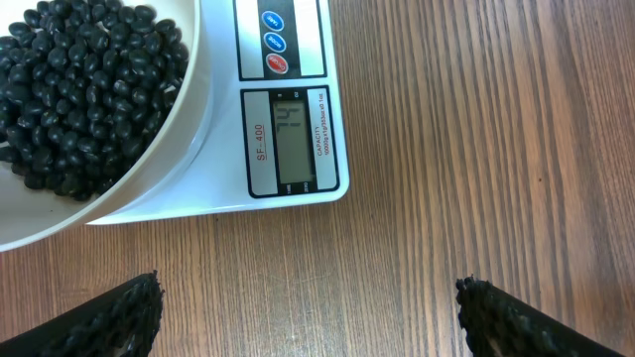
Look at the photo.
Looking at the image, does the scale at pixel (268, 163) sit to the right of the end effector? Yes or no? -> No.
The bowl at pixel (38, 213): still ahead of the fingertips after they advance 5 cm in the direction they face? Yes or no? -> Yes.
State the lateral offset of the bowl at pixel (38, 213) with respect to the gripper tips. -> 13.9 cm to the left.
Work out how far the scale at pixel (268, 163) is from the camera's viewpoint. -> Around 19.8 cm.
